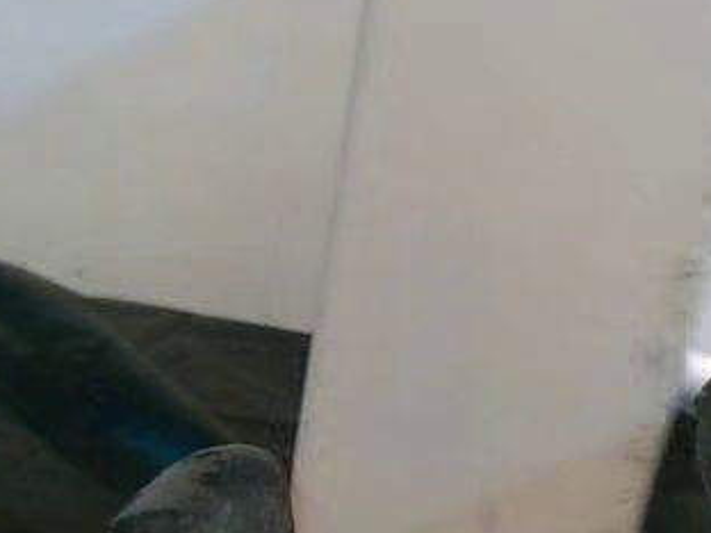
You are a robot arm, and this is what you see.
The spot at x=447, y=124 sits 3.2 inches from the camera.
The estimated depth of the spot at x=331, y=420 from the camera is 3.5 inches.
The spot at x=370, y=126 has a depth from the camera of 3.3 inches.
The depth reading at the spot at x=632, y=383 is 3.3 inches.
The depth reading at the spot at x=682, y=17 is 3.1 inches.
